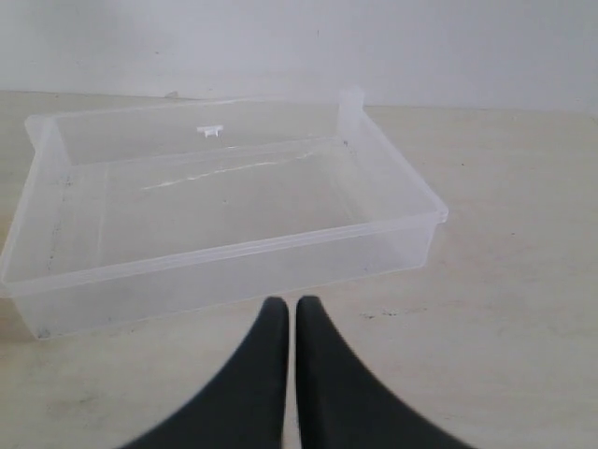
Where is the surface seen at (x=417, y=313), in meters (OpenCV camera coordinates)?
(0.092, 0.083, 0.354)

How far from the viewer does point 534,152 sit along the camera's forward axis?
56.9cm

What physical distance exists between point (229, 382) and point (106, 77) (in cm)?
67.8

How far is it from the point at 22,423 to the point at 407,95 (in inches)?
22.69

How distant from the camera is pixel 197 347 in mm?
324

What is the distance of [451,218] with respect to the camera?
0.454 m

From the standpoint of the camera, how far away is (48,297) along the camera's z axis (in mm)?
305

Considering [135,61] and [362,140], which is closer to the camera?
[362,140]

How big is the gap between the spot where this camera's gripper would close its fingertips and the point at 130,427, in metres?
0.212

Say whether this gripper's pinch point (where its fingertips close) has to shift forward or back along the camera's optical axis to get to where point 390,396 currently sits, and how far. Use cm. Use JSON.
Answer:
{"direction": "back", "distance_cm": 4.6}

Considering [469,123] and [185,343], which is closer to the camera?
[185,343]

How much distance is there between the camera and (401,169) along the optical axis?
417 millimetres

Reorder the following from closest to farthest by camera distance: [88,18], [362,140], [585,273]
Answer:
1. [585,273]
2. [362,140]
3. [88,18]

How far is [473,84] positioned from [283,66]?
26.5cm

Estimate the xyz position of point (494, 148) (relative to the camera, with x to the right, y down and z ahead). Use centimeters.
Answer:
(24.5, -7.1, 57.6)

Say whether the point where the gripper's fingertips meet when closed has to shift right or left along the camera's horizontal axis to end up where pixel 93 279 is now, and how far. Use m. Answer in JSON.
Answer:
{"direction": "left", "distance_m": 0.132}

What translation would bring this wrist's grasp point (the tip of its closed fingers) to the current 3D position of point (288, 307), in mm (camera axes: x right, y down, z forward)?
(-2, -8, -13)

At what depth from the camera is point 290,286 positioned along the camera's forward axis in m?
0.369

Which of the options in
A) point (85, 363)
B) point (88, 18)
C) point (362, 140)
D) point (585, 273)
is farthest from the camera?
point (88, 18)

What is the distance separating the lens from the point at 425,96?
659mm

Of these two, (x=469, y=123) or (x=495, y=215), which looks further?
(x=469, y=123)

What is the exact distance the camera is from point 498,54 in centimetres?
61.6

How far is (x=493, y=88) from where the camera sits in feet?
2.119

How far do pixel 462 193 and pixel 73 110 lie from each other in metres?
0.518

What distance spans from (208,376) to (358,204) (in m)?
0.234

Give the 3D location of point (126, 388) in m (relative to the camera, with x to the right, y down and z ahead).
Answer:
(-0.109, 0.117, 0.298)
